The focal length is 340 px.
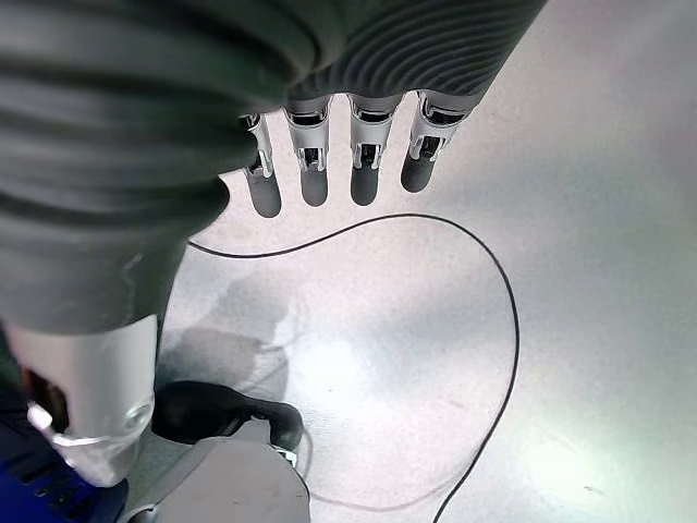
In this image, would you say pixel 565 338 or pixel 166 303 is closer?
pixel 166 303

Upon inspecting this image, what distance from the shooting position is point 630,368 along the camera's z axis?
1.795 feet

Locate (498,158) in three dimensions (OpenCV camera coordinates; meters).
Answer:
(0.280, -0.200, 0.577)

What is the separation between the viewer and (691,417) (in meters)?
0.55

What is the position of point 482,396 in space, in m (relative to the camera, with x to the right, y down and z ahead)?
(0.225, 0.174, 0.510)

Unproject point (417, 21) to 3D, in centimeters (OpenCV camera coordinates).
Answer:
(1.5, -4.6, 6.1)

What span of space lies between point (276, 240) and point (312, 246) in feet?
0.18

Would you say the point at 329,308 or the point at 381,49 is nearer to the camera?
the point at 381,49

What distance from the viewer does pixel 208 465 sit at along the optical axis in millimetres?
239

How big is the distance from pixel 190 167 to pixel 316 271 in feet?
1.53

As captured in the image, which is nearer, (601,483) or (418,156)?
(418,156)

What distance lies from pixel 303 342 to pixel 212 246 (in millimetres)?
193

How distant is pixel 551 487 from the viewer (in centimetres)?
50.6

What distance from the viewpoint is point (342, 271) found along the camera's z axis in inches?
20.32

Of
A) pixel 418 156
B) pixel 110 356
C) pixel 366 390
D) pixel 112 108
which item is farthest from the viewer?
pixel 366 390

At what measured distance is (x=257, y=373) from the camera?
1.591 ft

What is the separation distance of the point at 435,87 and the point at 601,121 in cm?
75.6

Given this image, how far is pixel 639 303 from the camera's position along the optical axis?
0.57m

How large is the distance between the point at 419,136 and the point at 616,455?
25.71 inches

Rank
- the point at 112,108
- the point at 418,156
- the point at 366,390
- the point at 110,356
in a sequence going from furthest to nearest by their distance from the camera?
1. the point at 366,390
2. the point at 418,156
3. the point at 110,356
4. the point at 112,108

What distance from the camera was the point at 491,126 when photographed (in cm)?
58.5

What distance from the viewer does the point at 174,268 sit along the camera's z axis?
0.06 metres

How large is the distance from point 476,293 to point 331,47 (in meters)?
0.53
